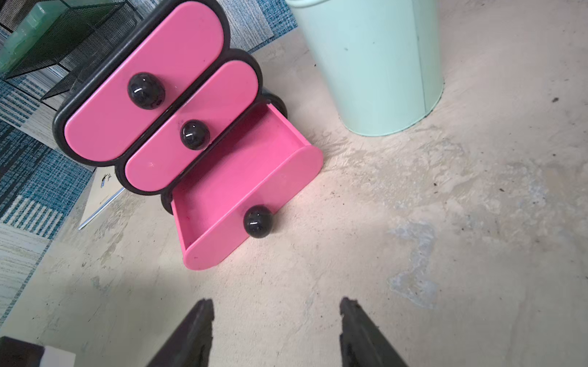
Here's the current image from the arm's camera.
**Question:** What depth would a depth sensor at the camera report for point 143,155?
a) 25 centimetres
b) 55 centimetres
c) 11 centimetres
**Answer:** a

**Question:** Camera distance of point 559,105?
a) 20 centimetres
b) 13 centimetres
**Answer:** a

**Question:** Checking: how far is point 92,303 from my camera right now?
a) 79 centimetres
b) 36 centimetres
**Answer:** b

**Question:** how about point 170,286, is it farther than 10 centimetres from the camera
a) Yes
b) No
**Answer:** a

